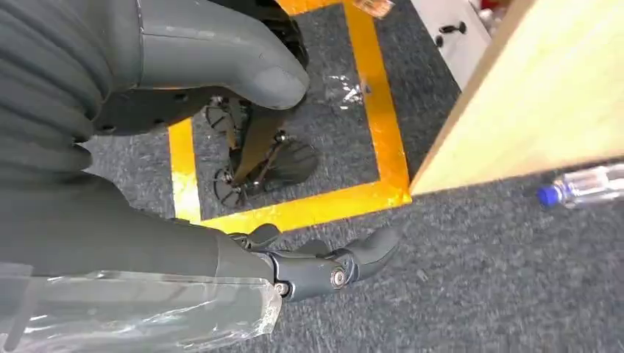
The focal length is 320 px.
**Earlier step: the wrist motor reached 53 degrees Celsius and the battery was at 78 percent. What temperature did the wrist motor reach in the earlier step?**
The wrist motor reached 53 degrees Celsius.

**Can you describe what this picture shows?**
It shows a grey robot's body and hand above a dark carpet marked with yellow tape, with a pale tan panel and a clear bottle with a blue cap to the right.

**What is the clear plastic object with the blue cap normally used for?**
It is normally used for holding drinks such as water.

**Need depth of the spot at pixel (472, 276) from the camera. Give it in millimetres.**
612 mm

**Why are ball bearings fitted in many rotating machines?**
They reduce friction between moving parts so that shafts can turn smoothly.

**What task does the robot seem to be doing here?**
Unclear; its hand is empty.

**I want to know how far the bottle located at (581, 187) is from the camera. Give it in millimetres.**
578 mm

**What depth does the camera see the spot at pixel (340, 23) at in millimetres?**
785 mm

